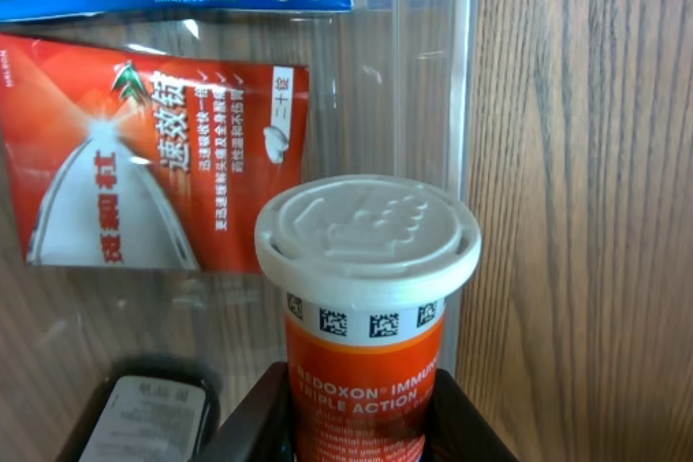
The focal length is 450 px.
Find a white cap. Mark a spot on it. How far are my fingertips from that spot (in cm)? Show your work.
Where the fingertips would meet: at (353, 387), depth ≈ 9.5 cm
White cap: at (369, 237), depth ≈ 7.1 cm
Forward = object depth - fingertip depth = 7.1 - 9.5 = -2.4 cm
Right of the fingertips ≈ 0.3 cm
Down from the fingertips ≈ -3.3 cm
Straight-line distance = sqrt(forward^2 + right^2 + down^2) = sqrt((-2.4)^2 + 0.3^2 + (-3.3)^2) = 4.1 cm
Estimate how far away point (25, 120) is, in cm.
12.5
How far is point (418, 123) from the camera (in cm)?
18.1
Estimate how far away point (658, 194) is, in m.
0.215
